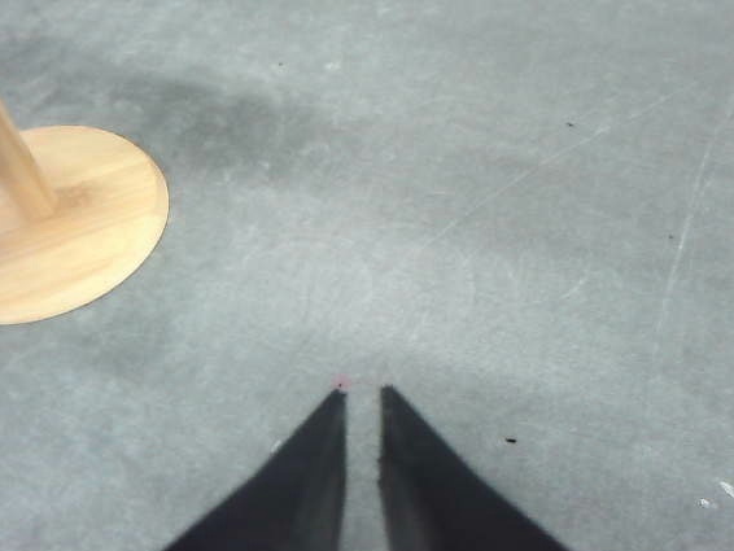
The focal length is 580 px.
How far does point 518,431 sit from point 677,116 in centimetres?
28.4

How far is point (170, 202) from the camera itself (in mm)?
374

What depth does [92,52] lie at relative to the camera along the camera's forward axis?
45.9 centimetres

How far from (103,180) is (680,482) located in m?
0.362

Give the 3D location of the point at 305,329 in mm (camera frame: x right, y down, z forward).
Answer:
(-34, 30, 326)

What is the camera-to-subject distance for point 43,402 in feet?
0.977

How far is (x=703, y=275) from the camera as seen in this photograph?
355 millimetres

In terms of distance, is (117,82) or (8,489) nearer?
(8,489)

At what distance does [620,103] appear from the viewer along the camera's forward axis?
0.442 metres

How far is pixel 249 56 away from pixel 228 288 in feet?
0.718

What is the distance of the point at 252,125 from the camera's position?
1.371ft

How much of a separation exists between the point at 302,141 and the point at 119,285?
15.6 centimetres

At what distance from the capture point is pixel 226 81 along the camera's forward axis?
445 millimetres

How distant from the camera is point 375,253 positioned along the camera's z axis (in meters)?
0.356

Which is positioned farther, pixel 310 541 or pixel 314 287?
pixel 314 287

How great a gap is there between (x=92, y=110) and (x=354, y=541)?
1.125ft

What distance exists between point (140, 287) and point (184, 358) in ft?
0.183

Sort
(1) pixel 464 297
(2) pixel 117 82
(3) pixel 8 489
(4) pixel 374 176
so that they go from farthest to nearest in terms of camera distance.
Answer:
(2) pixel 117 82 → (4) pixel 374 176 → (1) pixel 464 297 → (3) pixel 8 489

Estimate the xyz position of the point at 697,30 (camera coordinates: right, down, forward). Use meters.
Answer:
(0.279, -0.208, 0.498)

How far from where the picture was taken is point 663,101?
44.4 cm

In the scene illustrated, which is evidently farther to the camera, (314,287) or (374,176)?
(374,176)

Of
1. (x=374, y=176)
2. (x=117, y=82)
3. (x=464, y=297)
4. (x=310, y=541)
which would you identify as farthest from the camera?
(x=117, y=82)

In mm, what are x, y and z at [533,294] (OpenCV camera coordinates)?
(97, 11, 343)
